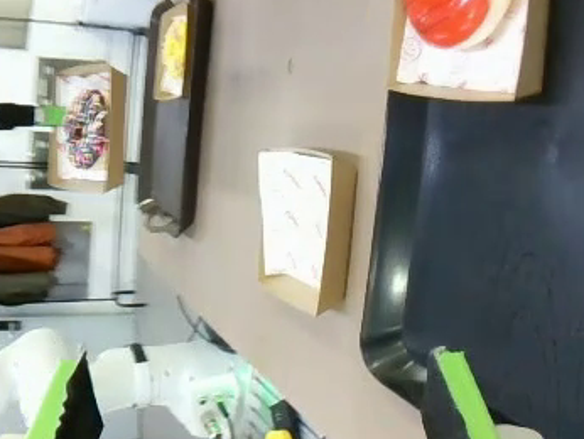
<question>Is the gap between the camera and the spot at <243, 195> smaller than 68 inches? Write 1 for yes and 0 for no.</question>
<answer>1</answer>
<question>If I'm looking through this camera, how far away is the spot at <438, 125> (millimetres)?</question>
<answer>440 millimetres</answer>
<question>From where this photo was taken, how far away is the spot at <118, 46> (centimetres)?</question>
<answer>445.5 centimetres</answer>
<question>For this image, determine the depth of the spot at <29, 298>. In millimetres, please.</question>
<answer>4044 millimetres</answer>
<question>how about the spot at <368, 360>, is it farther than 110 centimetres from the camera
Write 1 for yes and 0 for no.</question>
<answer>0</answer>
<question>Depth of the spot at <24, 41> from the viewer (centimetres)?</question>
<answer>414.2 centimetres</answer>
